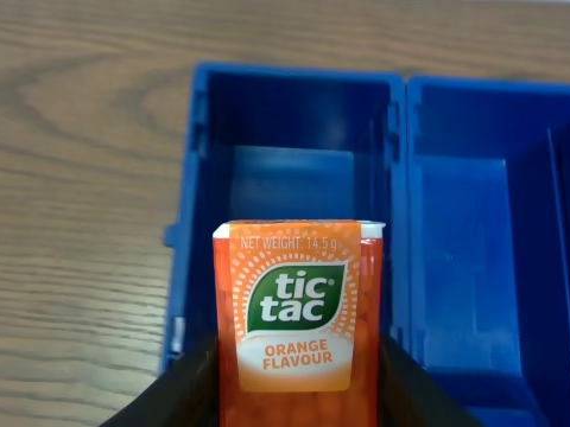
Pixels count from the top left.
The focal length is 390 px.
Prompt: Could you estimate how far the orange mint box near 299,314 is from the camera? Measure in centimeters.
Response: Looks like 8.3 cm.

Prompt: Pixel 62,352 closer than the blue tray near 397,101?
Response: no

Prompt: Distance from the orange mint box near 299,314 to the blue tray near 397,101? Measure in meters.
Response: Just about 0.126 m.

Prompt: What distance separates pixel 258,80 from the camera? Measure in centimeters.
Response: Roughly 18.1 cm from the viewpoint.

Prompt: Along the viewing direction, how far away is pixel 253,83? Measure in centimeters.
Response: 18.3 cm or so.

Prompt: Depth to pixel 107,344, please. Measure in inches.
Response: Pixel 107,344 sits about 8.9 in away.

